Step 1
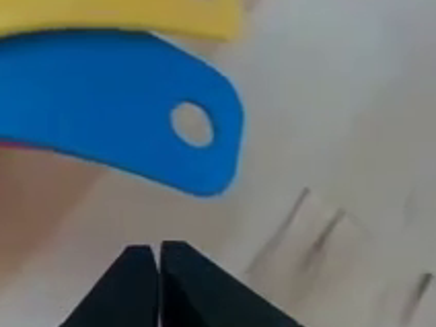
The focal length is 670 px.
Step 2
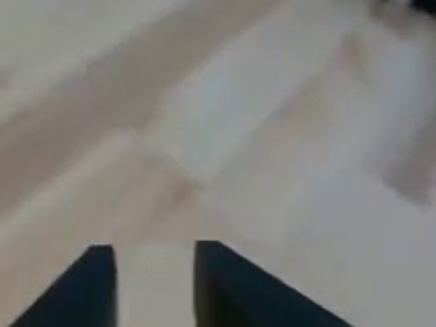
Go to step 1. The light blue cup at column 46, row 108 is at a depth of 12.6 centimetres.
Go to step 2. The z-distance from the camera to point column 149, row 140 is 31.0 centimetres.
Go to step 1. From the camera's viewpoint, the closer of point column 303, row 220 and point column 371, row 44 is point column 303, row 220.
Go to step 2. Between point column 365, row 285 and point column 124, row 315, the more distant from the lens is point column 365, row 285.
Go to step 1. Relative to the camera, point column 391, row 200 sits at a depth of 19.7 centimetres.
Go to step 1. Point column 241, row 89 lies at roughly 20.0 centimetres from the camera.
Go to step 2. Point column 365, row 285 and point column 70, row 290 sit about 24.0 centimetres from each other.
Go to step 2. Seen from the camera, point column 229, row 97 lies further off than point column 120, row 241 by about 9.5 centimetres.
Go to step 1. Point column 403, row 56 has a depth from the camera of 21.9 centimetres.
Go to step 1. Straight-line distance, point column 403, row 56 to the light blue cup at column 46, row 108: 13.1 centimetres.
